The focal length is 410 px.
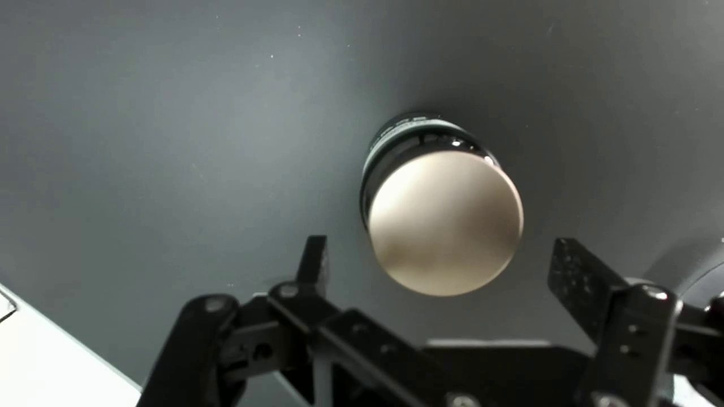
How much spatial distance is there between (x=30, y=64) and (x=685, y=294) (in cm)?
44.5

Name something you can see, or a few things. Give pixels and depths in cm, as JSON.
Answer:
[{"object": "bottle", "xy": [444, 223], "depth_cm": 15.7}]

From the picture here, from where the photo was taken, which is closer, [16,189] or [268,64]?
[268,64]

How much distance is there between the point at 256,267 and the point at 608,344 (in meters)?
0.24

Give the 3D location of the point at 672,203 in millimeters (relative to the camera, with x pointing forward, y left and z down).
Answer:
(265, -196, -1)

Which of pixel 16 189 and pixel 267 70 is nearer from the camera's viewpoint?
pixel 267 70

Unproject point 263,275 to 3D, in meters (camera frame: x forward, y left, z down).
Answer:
(0.289, 0.070, 0.049)

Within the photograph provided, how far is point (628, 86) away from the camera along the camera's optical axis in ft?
0.80

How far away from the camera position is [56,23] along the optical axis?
0.797 feet

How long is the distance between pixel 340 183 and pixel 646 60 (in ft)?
0.64

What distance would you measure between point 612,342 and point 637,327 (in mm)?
10

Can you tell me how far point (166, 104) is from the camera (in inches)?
10.05

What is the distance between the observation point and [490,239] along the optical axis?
0.16m

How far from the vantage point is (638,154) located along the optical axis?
0.26m

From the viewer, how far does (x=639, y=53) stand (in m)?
0.24

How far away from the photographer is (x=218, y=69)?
24.8 cm

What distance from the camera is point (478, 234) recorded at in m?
0.16

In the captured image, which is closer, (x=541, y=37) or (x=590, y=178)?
(x=541, y=37)
